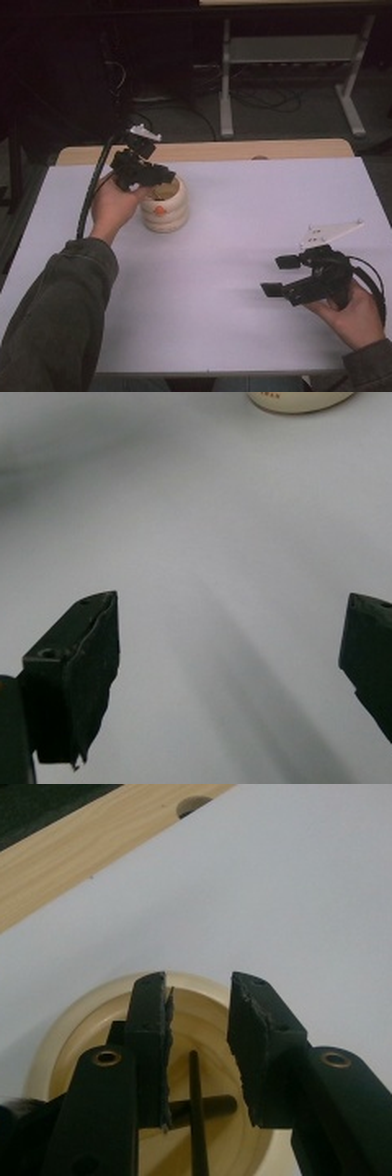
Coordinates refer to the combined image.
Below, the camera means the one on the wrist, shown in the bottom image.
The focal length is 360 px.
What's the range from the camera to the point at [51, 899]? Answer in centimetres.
It's roughly 29.7 centimetres from the lens.

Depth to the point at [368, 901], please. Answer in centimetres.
About 30.0 centimetres.

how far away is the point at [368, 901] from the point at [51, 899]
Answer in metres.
Approximately 0.265 metres.

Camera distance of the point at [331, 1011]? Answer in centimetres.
Maybe 25.2 centimetres.

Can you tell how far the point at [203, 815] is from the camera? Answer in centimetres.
The point at [203, 815] sits about 32.8 centimetres away.

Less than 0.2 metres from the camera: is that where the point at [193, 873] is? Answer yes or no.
no

